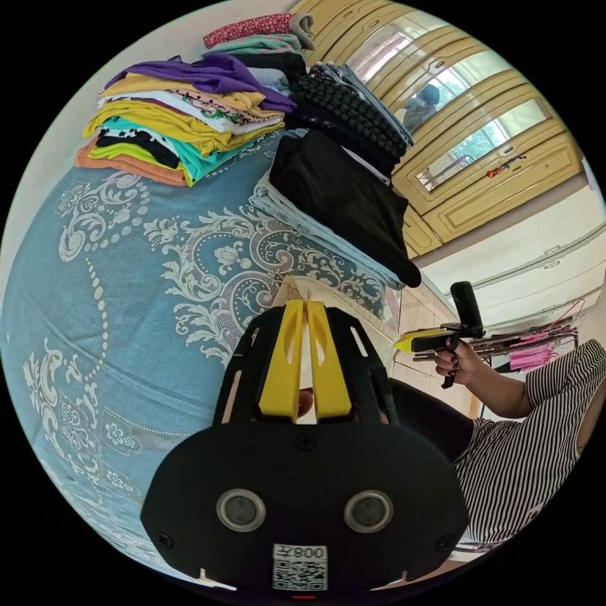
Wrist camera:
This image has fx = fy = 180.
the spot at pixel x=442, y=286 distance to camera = 161 cm
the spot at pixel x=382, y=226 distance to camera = 35 cm
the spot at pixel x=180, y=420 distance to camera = 18 cm
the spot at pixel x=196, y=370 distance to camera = 21 cm
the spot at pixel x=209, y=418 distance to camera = 19 cm
